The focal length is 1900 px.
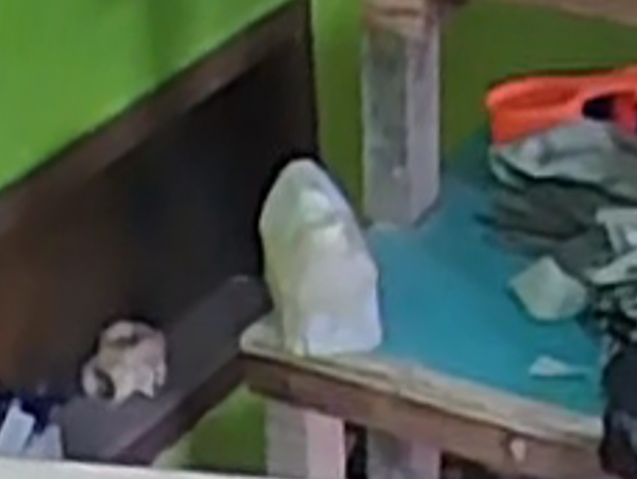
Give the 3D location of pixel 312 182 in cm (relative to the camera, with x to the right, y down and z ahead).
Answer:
(-0.4, -4.0, 135.9)

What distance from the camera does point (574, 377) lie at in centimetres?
132.0

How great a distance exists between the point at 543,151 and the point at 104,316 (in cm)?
59.9

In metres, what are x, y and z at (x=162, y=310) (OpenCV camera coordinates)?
(-0.173, 0.079, 2.105)

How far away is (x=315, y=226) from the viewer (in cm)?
135.8

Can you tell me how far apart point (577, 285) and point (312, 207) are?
0.197m

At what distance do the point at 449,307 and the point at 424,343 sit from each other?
0.190 feet

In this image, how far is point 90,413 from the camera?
192.7 cm

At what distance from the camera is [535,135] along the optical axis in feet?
5.111

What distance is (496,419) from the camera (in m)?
1.291

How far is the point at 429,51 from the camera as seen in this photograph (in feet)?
4.565

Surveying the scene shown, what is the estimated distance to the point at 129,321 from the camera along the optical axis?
2025 millimetres

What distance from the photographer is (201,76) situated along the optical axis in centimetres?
192.2

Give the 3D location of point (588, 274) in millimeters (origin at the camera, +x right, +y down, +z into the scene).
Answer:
(191, 25, 1370)

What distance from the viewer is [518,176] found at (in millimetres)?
1535
